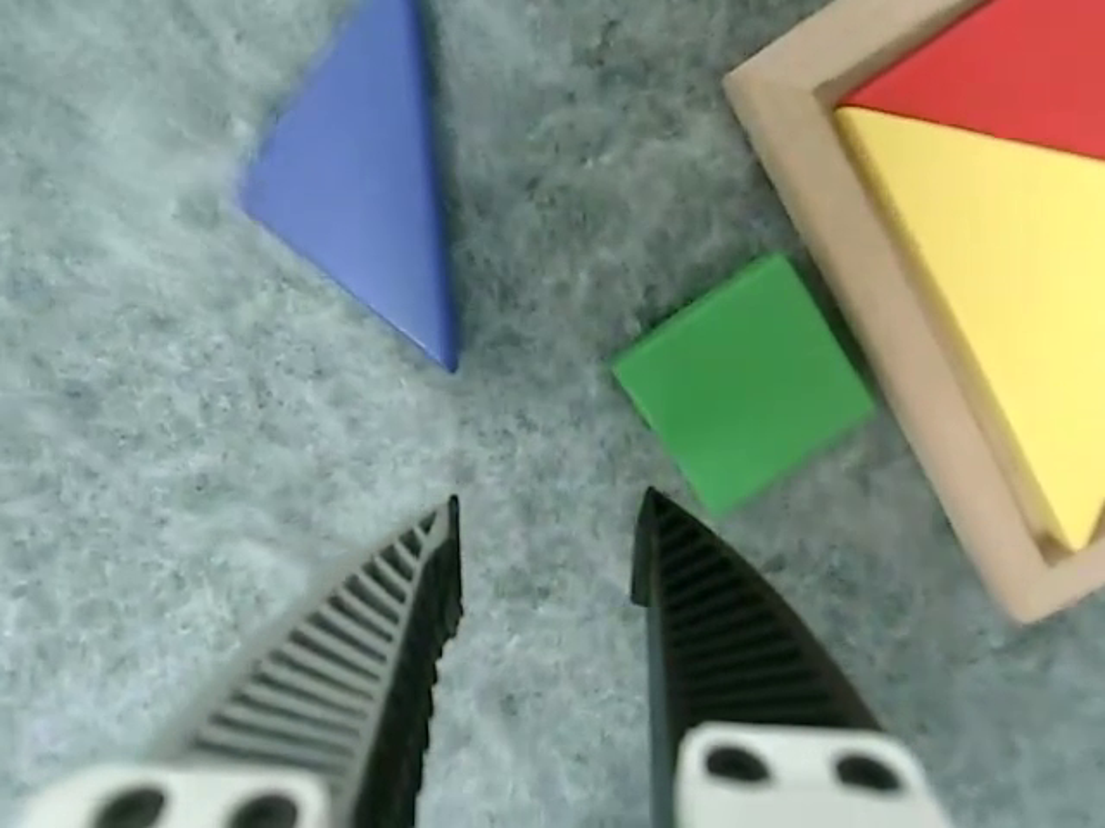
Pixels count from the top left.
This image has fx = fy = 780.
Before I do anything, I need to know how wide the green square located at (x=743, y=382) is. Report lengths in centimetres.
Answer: Something like 4.1 cm.
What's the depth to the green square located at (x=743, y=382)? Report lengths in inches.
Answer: The camera is 5.5 in from the green square located at (x=743, y=382).
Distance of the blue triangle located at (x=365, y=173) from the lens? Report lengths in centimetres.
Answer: The depth is 13.0 cm.
